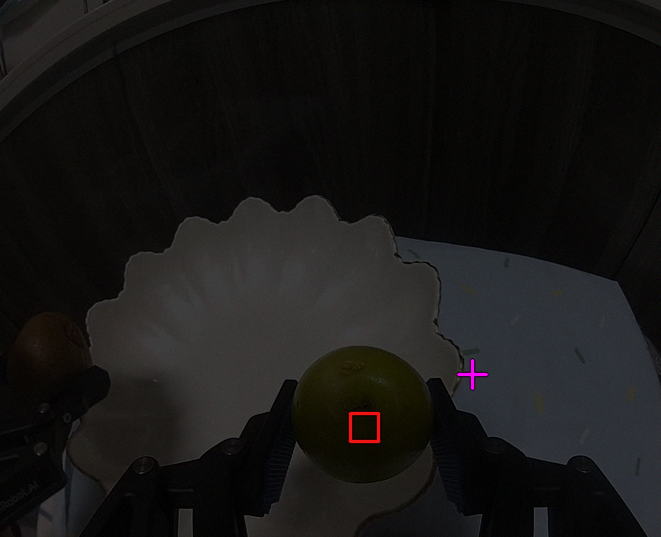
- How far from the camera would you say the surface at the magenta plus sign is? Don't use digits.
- eight inches
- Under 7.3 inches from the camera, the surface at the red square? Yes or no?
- yes
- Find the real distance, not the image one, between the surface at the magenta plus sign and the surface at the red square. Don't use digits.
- six inches
